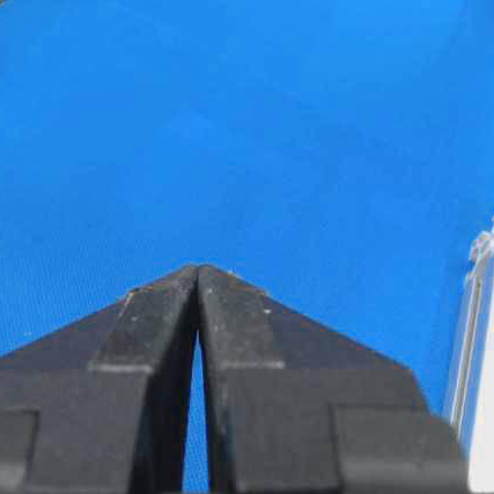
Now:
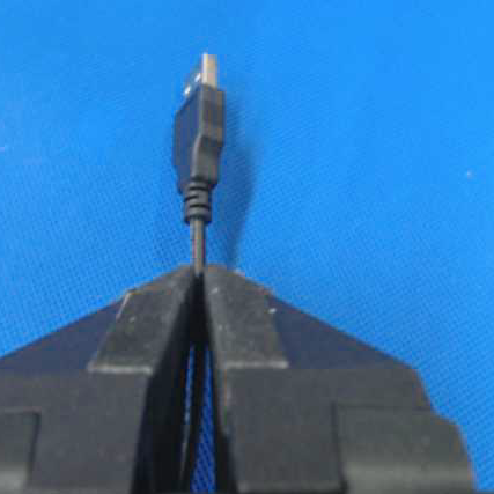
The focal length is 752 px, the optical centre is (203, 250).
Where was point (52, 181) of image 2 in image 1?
hidden
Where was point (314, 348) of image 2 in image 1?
on the gripper
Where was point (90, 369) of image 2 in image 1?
on the gripper
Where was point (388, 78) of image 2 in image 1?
hidden
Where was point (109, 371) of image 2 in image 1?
on the gripper
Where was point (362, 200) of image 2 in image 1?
hidden
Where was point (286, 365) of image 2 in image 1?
on the gripper
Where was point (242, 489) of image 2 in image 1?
on the gripper
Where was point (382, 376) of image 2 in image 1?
on the gripper
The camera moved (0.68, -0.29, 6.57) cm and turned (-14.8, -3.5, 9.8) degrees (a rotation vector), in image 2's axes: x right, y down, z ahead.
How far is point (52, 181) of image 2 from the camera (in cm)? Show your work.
Match in image 1: hidden, so can't triangulate
Estimated depth ≈ 18.7 cm
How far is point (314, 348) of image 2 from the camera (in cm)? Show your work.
Match in image 1: it moves with the camera, so can't triangulate
Estimated depth ≈ 10.4 cm
